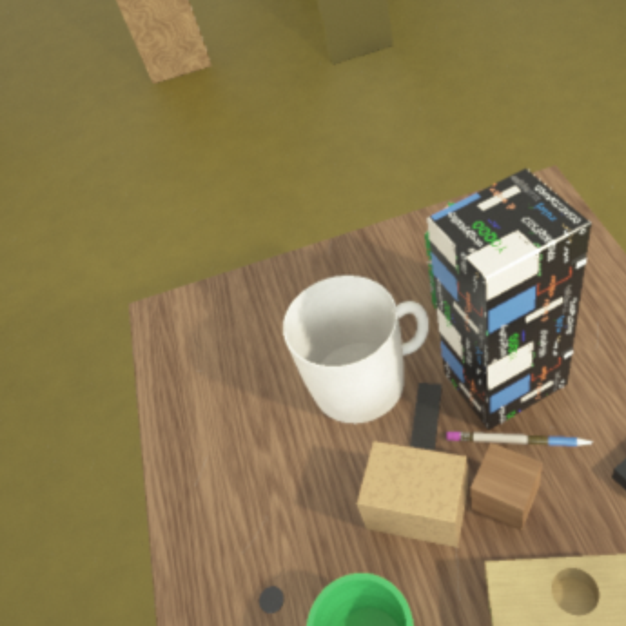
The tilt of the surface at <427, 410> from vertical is 89°.
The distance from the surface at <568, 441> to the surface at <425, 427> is 0.119 metres.
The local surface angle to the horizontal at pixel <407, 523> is 90°.
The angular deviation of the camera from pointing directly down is 40°.
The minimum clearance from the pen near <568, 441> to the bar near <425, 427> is 0.009 metres.
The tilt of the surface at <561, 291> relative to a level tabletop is 90°.
